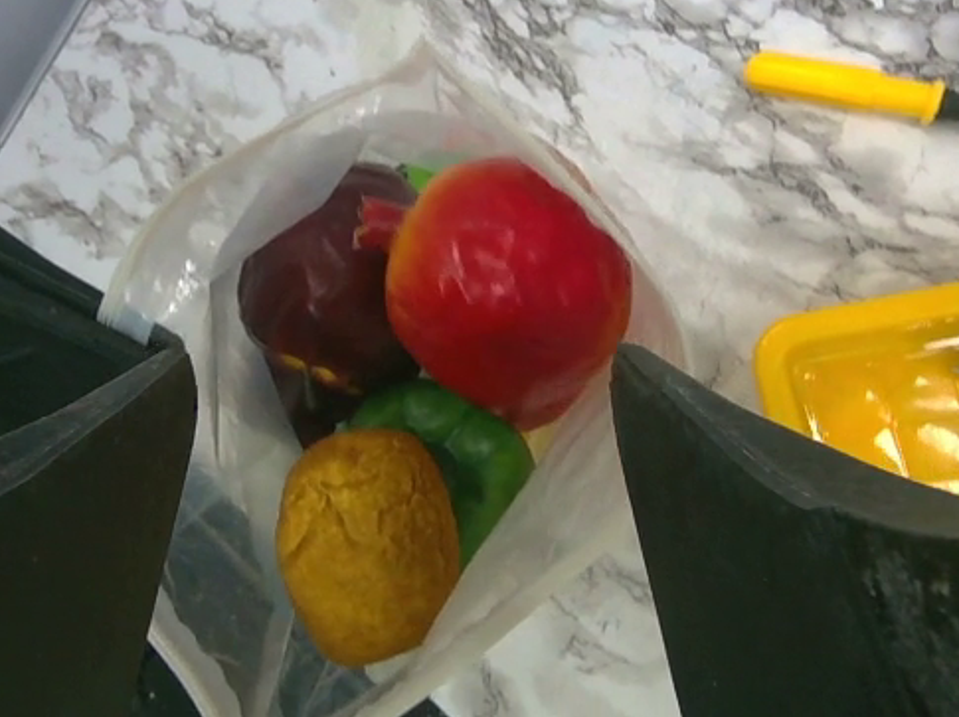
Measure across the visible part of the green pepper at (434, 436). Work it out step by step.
True size ~ 5.4 cm
Edge pixels: (391, 388), (503, 513)
Size in pixels = sqrt((503 - 391)**2 + (513 - 388)**2) = 168 px
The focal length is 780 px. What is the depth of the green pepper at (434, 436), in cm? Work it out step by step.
Distance from the camera = focal length * true size / size in pixels = 780 * 5.4 / 168 = 25.1 cm
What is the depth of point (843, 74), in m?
0.345
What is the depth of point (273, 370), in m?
0.262
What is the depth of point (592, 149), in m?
0.399
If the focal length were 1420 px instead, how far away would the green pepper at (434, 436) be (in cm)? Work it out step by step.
Distance from the camera = focal length * true size / size in pixels = 1420 * 5.4 / 168 = 45.6 cm
